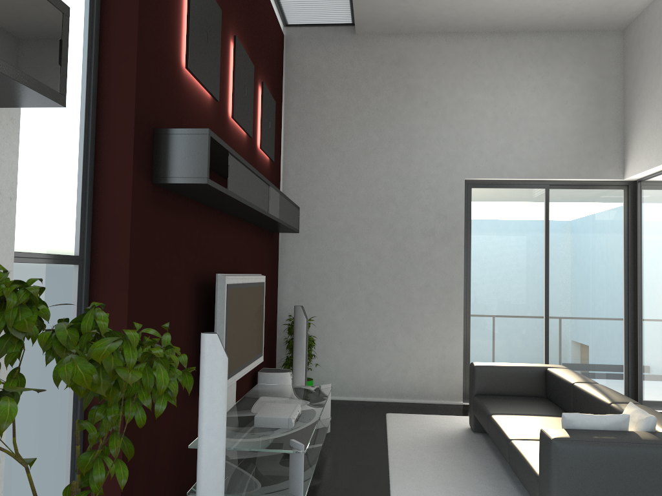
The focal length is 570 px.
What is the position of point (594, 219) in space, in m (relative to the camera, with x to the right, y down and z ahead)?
(3.17, -0.35, 6.90)

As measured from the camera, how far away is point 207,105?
160 inches

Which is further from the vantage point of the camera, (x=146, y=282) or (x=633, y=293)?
(x=633, y=293)

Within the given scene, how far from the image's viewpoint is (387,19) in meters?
6.70

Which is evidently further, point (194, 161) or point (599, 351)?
point (599, 351)

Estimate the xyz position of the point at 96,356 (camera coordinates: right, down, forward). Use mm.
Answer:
(-400, 185, 977)

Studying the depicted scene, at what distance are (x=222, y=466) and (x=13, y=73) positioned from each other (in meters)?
2.38

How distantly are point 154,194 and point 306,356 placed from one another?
11.1ft

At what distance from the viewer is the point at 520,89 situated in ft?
22.7

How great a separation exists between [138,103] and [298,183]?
423 centimetres

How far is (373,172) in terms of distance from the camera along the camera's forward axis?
23.0 feet

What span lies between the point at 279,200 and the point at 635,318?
4.48m

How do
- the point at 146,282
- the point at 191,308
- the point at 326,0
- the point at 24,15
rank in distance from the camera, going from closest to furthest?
the point at 24,15 → the point at 146,282 → the point at 191,308 → the point at 326,0

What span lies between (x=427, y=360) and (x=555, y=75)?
3746 millimetres

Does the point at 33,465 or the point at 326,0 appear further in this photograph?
the point at 326,0

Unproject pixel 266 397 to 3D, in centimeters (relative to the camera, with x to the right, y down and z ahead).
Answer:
(-56, 130, 498)

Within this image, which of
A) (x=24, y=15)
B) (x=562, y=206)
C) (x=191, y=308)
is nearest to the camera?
(x=24, y=15)

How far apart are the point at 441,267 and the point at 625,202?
2333mm

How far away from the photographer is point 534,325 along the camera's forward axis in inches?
271

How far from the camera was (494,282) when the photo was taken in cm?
694

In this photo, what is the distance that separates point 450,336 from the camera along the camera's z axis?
685cm

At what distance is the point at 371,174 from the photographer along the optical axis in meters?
7.02

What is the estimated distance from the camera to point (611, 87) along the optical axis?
6.84m
